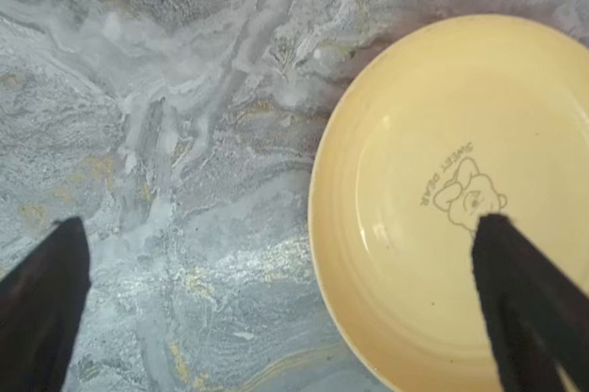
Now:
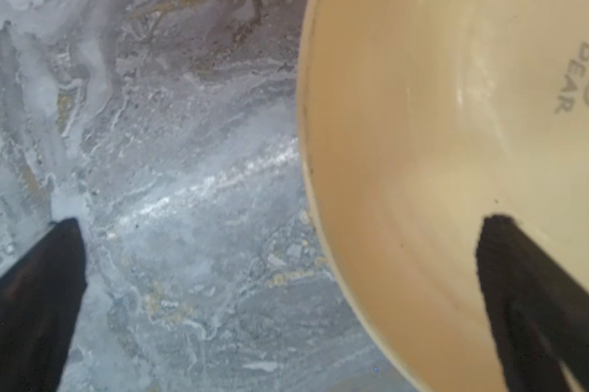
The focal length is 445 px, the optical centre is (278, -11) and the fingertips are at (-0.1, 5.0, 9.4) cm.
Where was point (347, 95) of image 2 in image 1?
[331, 173]
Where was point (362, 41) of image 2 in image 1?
[342, 149]
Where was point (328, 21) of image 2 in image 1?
[331, 135]
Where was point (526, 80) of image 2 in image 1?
[408, 185]
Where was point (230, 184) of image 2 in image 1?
[255, 213]
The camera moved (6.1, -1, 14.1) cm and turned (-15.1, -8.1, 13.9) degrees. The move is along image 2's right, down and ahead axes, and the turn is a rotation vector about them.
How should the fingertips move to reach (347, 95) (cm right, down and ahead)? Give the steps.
Same point in image 1: (331, 173)
Lens distortion: small
Without the rotation = (331, 173) rotated by (15.1, 8.1, -13.9) degrees = (418, 27)
Parallax in x = 418 - 347 = 71 px
Pixels from centre = 418 - 278 = 140 px
Depth = (focal length * move right - pixels from centre * move ahead) / parallax = (445 * 6.1 - 140 * 14.1) / 71 = (2714.5 - 1974) / 71 = 740.5 / 71 = 10.4 cm
Right of the camera ≈ 1.6 cm
Down from the camera ≈ 2.3 cm
Offset = (right, down, depth) - fingertips = (1.6, 2.3, 10.4) - (-0.1, 5.0, 9.4) = (1.7, -2.7, 1.0) cm
Is that point where the fingertips would close? no
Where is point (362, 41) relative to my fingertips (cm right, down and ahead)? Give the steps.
Same point in image 1: (342, 149)
Lens distortion: small, but non-square pixels can throw off triangulation
Estimated depth ≈ 11.2 cm
Right of the camera = (x - centre x) * depth / focal length = (362 - 278) * 11.2 / 445 = 2.1 cm
Down from the camera = (y - centre y) * depth / focal length = (41 - (-11)) * 11.2 / 445 = 1.3 cm
Offset = (right, down, depth) - fingertips = (2.1, 1.3, 11.2) - (-0.1, 5.0, 9.4) = (2.2, -3.7, 1.8) cm
Is that point where the fingertips would close? no
